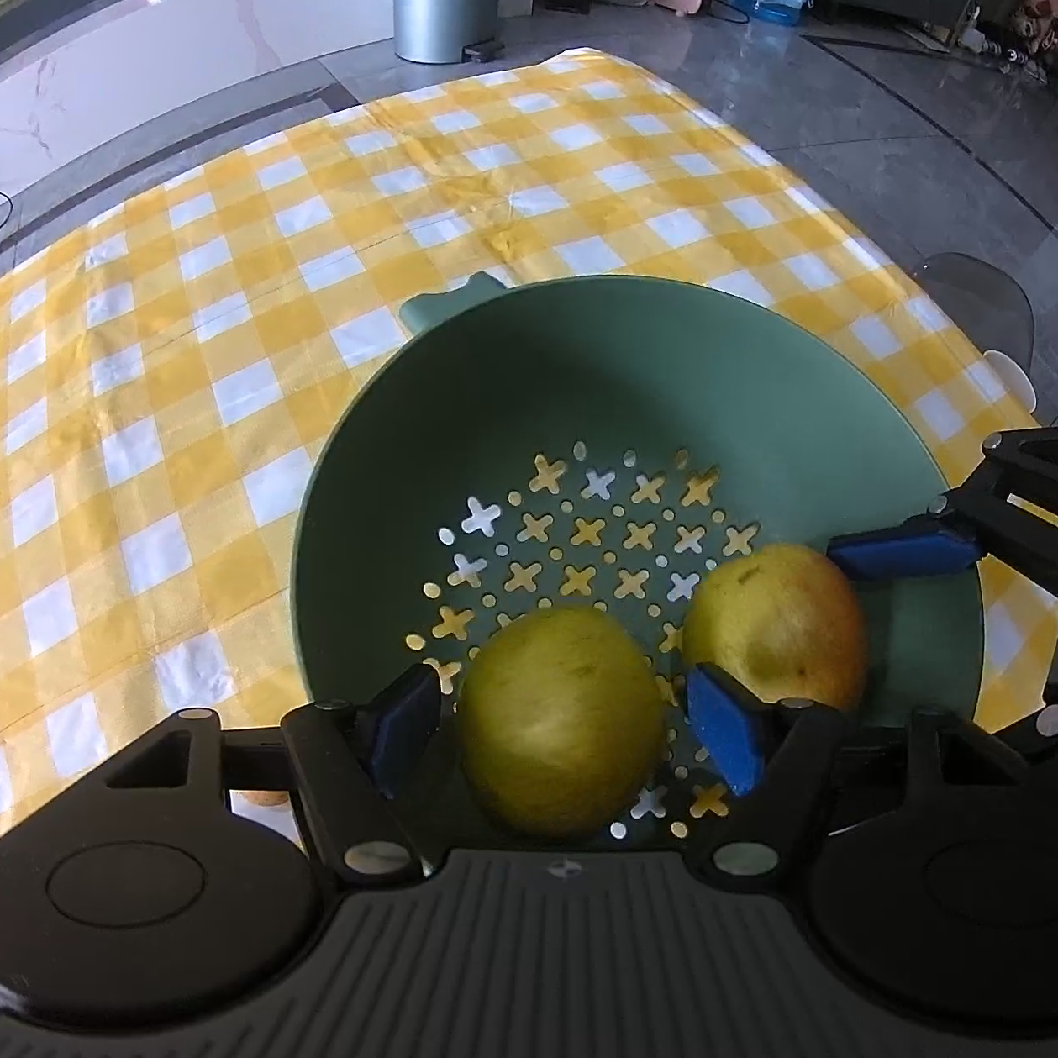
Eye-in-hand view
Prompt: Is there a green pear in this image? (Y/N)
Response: Y

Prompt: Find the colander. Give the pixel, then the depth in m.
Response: x=729, y=370, 0.218 metres

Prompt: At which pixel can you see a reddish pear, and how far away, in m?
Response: x=776, y=626, 0.178 metres

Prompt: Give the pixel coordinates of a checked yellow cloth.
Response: x=141, y=386

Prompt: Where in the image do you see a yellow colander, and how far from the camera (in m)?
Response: No yellow colander in view, so I can't say.

